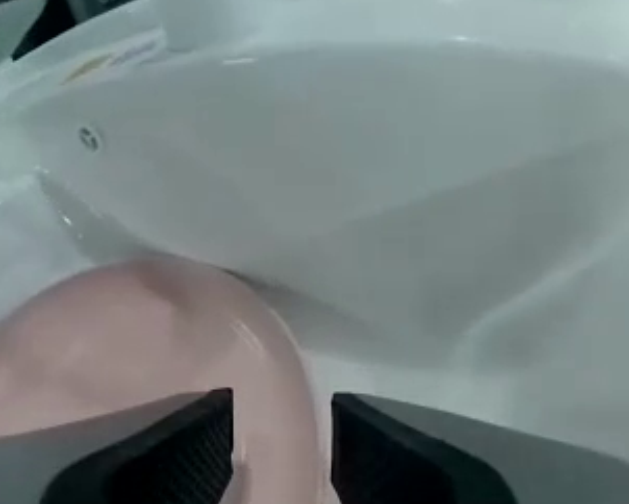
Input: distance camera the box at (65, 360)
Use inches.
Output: I don't see any box in this image.
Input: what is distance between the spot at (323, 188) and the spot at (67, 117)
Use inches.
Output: About 6.5 in.
